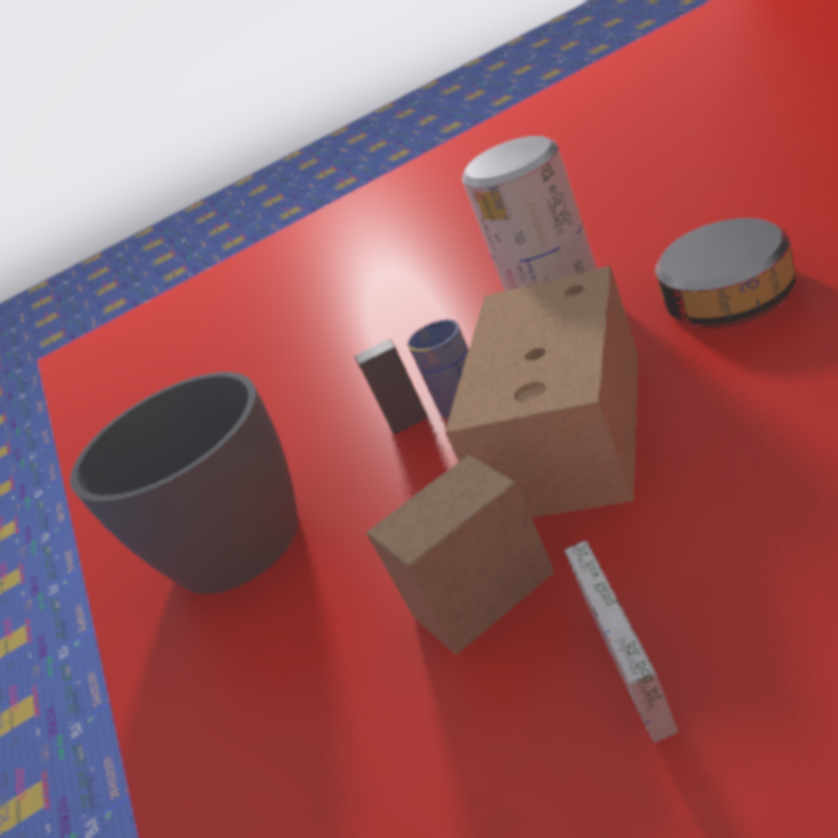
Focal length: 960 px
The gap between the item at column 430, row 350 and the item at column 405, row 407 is 0.3 inches.
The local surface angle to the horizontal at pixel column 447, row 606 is 90°.
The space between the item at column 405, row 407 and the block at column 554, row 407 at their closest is 2.3 inches.
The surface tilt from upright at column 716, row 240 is 90°.
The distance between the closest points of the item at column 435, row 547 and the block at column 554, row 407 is 0.6 inches.
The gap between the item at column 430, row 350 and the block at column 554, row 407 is 0.8 inches.
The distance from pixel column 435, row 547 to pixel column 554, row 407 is 3.8 inches.
